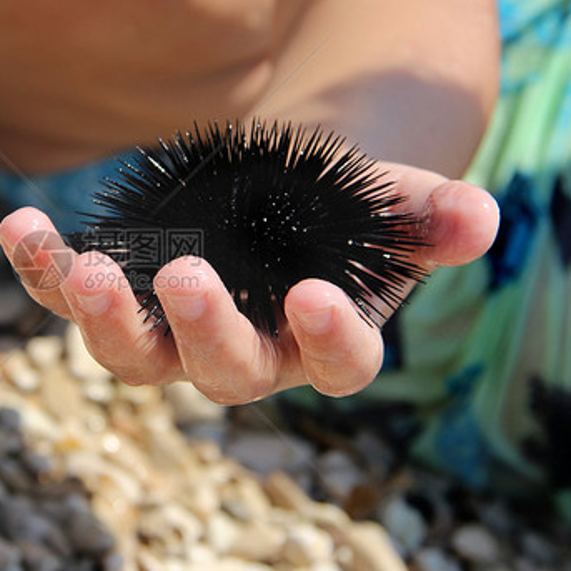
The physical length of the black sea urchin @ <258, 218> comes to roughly 0.08 m.
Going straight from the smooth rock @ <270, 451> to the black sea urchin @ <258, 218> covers 0.19 m.
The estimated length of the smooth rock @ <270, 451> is 0.03 m.
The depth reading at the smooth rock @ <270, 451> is 0.51 m.
